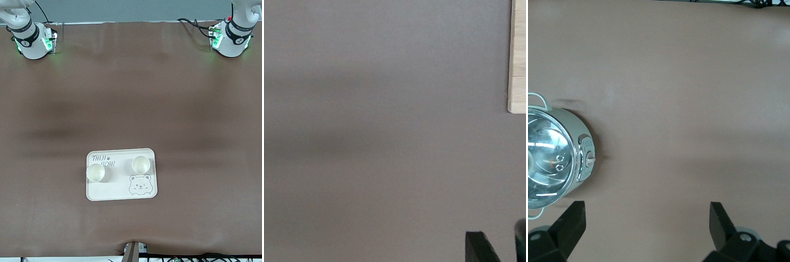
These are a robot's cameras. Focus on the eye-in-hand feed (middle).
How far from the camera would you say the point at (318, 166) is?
57.2 centimeters
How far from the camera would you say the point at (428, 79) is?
53.9 centimeters
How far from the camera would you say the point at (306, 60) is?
53.1 centimeters
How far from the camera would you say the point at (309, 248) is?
60.8 centimeters
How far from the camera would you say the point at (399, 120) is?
55.5 centimeters
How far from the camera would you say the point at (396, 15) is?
51.6 centimeters
